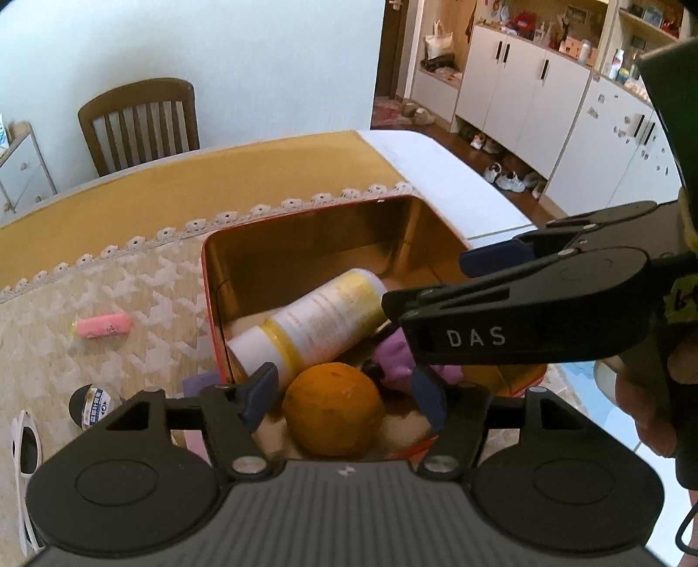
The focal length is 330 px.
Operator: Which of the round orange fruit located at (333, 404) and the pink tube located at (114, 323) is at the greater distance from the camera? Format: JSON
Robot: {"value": "pink tube"}
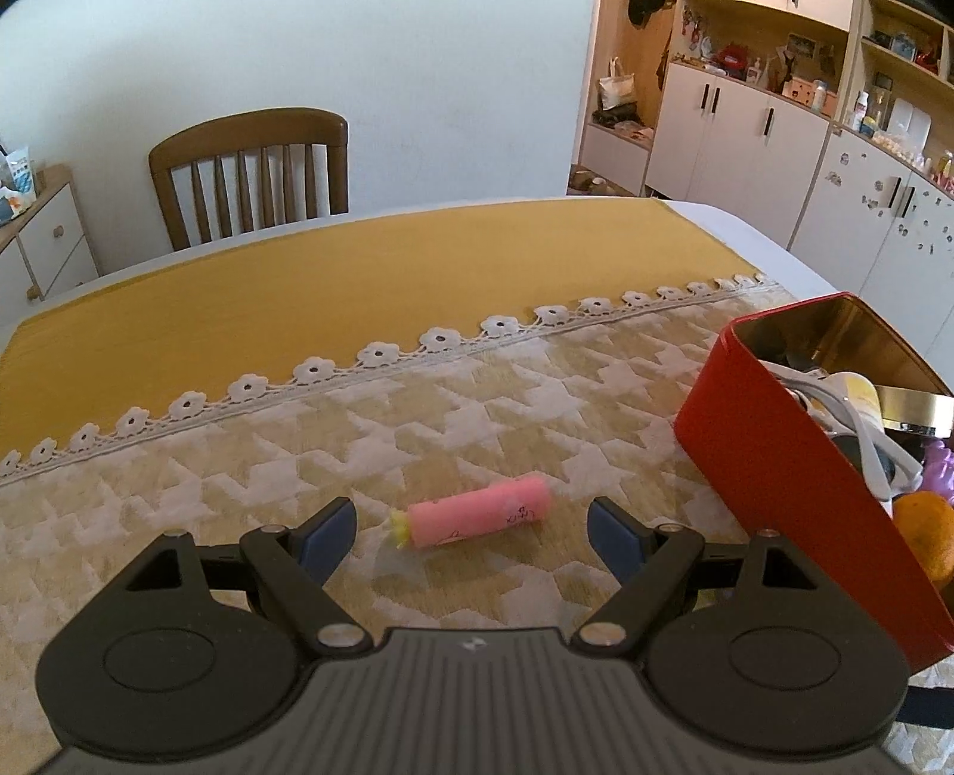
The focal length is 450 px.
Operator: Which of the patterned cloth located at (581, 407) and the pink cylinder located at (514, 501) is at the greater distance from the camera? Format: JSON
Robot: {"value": "patterned cloth"}
